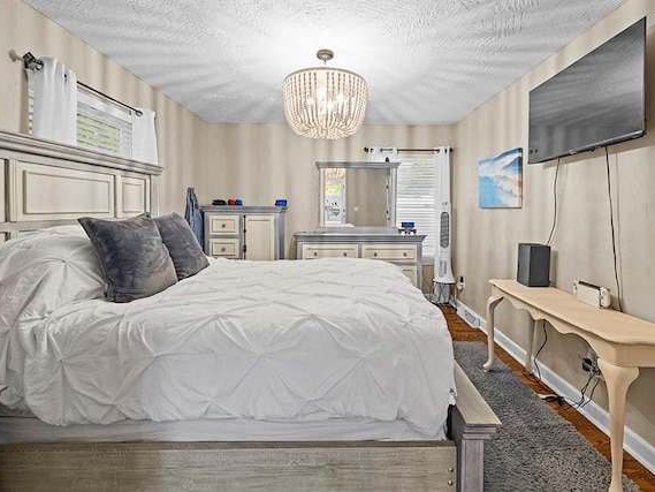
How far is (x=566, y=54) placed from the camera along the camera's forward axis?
9.34 feet

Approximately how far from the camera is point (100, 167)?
105 inches

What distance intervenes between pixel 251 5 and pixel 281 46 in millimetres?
586

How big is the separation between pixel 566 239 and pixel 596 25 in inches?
51.2

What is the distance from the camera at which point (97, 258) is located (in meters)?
1.97

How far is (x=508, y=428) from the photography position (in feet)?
7.72

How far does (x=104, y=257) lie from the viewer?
1885 mm

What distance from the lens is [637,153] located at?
7.07ft

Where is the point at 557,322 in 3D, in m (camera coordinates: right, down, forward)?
(1.20, 0.39, 2.19)

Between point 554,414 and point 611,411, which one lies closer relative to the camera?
point 611,411

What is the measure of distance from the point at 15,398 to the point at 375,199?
4.28 meters

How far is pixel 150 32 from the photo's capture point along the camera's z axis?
278 cm

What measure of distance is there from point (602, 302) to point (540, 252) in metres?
0.65

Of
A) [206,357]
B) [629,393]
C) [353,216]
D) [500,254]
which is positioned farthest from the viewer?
[353,216]

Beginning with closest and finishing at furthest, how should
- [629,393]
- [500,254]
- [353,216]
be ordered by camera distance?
[629,393] < [500,254] < [353,216]

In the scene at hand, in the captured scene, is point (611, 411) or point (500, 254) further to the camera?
point (500, 254)

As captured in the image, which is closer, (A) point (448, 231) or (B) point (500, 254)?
(B) point (500, 254)

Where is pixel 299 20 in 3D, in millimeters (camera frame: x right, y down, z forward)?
(-163, -1340, 2543)

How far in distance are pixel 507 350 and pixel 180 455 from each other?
3.07 m

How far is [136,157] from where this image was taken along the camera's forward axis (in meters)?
3.57

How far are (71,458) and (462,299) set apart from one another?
4.45 m

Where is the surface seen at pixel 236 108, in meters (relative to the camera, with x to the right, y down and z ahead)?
(-0.99, -1.49, 4.68)

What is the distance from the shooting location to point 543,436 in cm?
227
